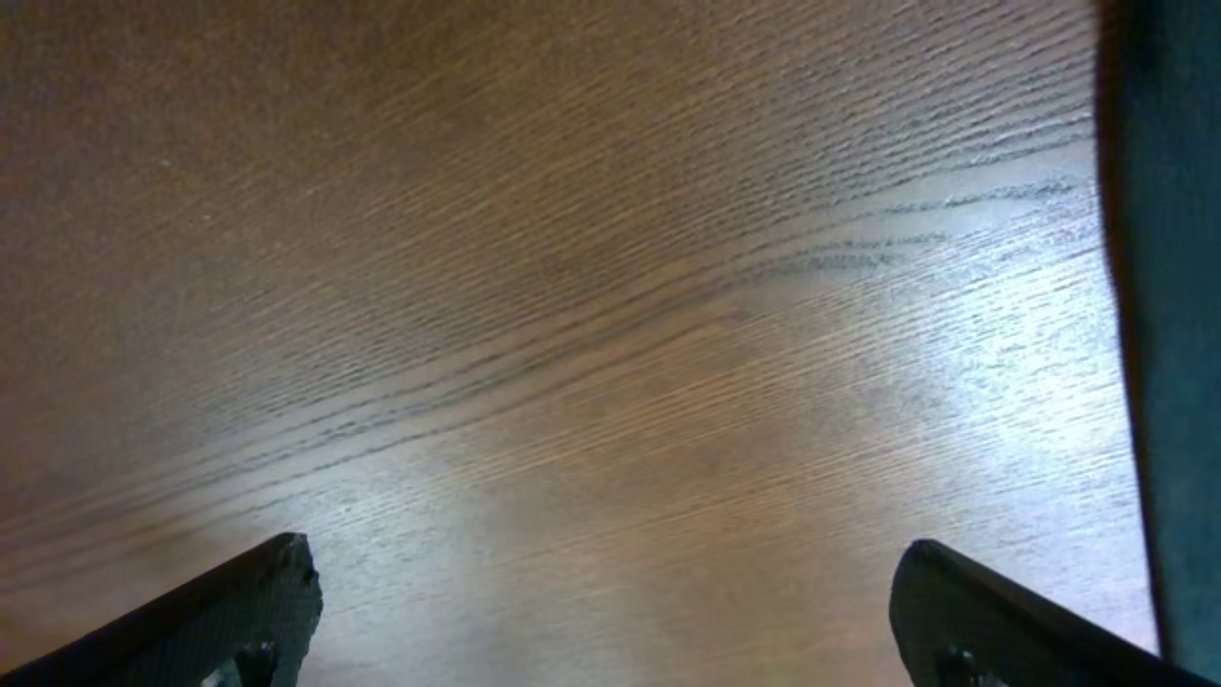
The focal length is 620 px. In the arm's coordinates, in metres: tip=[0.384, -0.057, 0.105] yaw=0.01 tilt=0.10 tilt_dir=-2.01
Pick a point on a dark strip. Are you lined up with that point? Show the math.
Dark strip: pixel (1168, 287)
Spot straight below the gripper: (622, 273)
Error right in the image ~ 0.164 m
Error up in the image ~ 0.000 m
Image right, in the arm's axes = (cos(yaw), sin(yaw)) = (cos(0.01), sin(0.01)) = (1.000, 0.010)
Image up, in the arm's axes = (-sin(yaw), cos(yaw)) = (-0.010, 1.000)
Move = error right * image right + error up * image up = 0.164 * (1.000, 0.010) + 0.000 * (-0.010, 1.000) = (0.164, 0.002) m
Target = tip + move = (0.384, -0.057) + (0.164, 0.002) = (0.548, -0.055) m
Length of the move = sqrt(0.164**2 + 0.002**2) = 0.164 m
Lined up (within 0.02 m)? 0.164 >= 0.02, so no
